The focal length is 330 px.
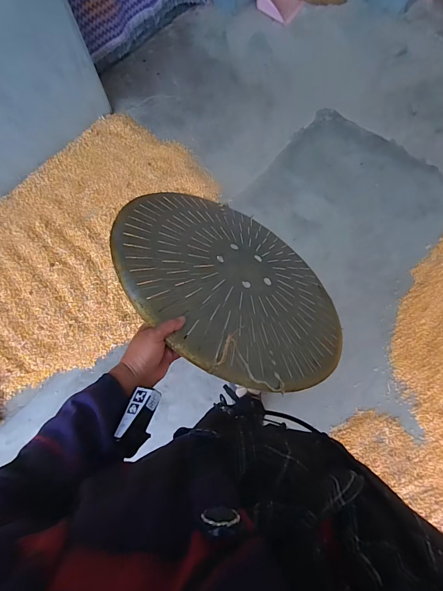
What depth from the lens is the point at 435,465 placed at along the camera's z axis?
1.189 meters

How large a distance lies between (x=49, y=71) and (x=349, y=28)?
65.07 inches

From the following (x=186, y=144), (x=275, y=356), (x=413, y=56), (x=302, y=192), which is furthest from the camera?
(x=413, y=56)

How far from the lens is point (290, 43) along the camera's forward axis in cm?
184.2

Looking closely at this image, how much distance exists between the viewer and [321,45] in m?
1.831

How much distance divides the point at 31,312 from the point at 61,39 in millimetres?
1130

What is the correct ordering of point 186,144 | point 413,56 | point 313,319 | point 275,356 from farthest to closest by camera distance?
point 413,56
point 186,144
point 313,319
point 275,356

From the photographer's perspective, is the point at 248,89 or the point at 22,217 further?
the point at 248,89

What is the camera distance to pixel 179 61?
184.2 centimetres

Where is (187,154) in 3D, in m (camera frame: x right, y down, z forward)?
(-0.173, -0.713, 1.649)

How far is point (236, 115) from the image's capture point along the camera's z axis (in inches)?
69.21

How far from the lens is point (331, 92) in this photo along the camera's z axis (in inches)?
71.28

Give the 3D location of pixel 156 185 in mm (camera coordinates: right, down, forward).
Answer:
(-315, -530, 1577)

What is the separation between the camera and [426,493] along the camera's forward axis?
1160 mm

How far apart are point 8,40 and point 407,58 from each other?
1983 millimetres

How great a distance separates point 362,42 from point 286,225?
1259mm

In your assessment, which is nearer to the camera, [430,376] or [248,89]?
[430,376]

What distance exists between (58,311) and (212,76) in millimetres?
1509

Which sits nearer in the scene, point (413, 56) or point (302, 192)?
point (302, 192)

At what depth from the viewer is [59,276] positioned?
1430 mm

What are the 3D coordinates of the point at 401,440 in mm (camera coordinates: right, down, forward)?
(673, 542, 1218)

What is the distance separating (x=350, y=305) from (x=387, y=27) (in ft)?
5.650

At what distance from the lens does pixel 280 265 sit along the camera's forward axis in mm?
758
